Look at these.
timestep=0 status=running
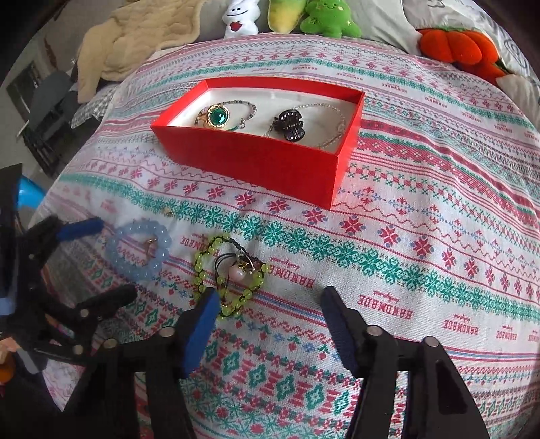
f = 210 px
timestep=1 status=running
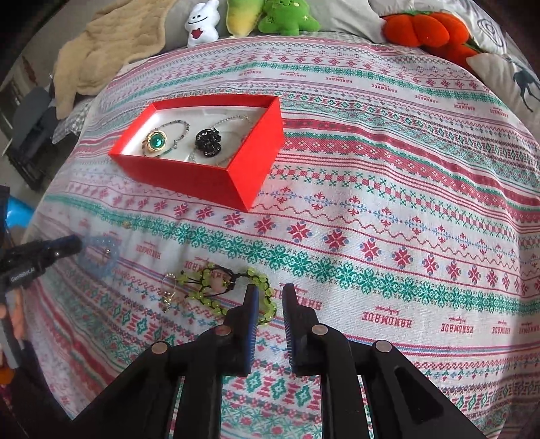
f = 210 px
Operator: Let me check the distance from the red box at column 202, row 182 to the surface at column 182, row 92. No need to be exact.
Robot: 24 centimeters
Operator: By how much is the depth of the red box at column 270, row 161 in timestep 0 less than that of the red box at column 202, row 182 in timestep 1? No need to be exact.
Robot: 2 centimeters
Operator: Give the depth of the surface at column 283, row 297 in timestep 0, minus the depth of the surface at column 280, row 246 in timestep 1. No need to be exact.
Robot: -3 centimeters
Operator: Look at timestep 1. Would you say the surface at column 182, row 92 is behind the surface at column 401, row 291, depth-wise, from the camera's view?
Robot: Yes
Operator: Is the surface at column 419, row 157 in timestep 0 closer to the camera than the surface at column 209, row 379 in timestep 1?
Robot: No
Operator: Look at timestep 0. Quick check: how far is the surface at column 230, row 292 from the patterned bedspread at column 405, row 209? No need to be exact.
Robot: 15 centimeters
